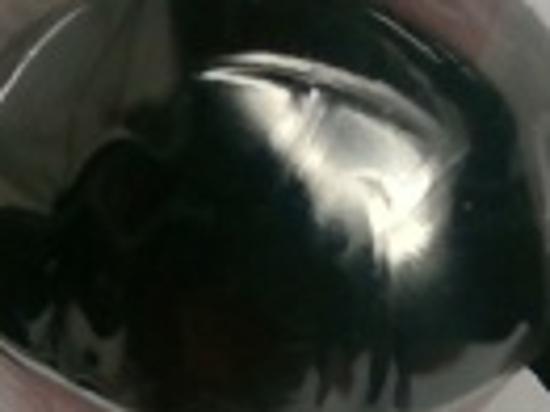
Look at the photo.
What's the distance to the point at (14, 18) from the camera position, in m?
Maybe 0.07 m.
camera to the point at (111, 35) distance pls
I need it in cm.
About 7 cm.
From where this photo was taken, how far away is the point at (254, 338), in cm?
Estimated at 7 cm.
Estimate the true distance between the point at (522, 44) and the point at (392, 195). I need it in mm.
It's about 16 mm.
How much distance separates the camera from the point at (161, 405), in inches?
Depth: 3 in.
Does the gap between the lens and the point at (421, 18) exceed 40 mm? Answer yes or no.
Yes.
